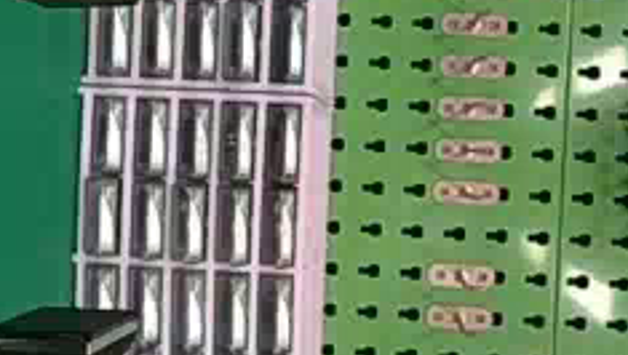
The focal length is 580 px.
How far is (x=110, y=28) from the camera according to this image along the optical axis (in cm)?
57.2

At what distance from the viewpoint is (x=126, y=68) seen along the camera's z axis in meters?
0.571

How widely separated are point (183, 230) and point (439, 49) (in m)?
0.352

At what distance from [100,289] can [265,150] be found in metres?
0.205

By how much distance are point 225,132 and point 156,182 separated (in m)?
0.080

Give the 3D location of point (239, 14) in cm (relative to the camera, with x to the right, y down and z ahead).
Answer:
(-6.8, -15.3, 54.8)

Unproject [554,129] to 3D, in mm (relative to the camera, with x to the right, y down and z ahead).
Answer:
(283, -57, 647)

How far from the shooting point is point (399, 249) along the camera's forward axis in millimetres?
683

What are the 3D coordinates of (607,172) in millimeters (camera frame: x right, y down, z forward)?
(345, -6, 638)

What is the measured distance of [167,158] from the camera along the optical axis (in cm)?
56.1

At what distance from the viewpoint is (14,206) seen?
19.89 inches

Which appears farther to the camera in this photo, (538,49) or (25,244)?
(538,49)

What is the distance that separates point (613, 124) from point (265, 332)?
452 mm

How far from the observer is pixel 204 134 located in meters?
0.553

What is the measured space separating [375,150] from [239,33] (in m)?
0.234

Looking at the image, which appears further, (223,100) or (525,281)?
(525,281)

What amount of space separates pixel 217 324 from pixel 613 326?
0.458 m

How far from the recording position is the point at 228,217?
560 mm

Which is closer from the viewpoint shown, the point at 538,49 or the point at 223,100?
the point at 223,100

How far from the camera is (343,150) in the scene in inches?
27.22

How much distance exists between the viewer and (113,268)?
57.4 cm
